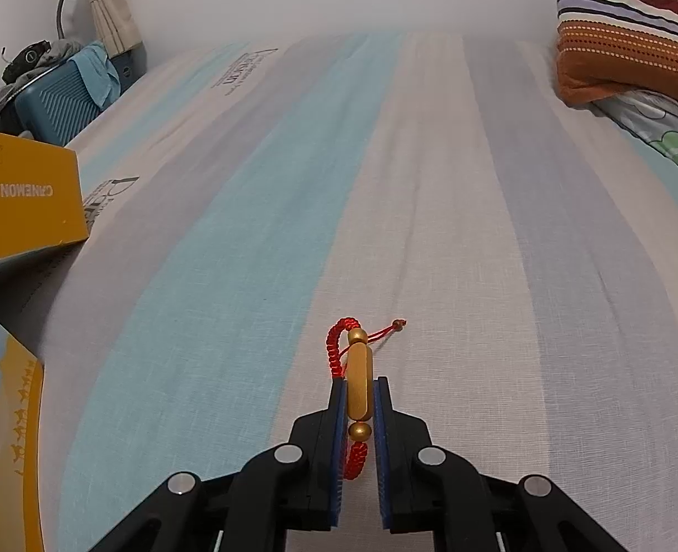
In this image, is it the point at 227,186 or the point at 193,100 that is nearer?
the point at 227,186

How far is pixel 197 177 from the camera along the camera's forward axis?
39.2 cm

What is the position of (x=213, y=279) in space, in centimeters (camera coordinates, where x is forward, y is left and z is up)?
(25.9, 9.9, -0.1)

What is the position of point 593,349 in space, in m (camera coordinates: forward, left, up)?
(0.177, -0.167, -0.045)

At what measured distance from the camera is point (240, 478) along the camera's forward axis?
66 mm

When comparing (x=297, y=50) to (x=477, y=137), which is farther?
(x=297, y=50)

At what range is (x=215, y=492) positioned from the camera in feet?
0.22

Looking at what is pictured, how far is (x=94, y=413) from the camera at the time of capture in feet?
0.61

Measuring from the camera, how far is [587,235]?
25.5 cm

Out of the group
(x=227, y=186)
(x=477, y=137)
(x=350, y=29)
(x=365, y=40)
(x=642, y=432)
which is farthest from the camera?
(x=350, y=29)

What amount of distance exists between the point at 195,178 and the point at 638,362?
481 millimetres

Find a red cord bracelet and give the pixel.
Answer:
(354, 375)

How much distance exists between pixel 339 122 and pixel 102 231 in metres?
0.34

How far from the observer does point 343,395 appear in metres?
0.11

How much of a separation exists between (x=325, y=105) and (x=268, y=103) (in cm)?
11.7

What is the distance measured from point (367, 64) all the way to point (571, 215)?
55.1 centimetres

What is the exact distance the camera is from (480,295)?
21.9 cm

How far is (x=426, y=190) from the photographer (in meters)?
0.32
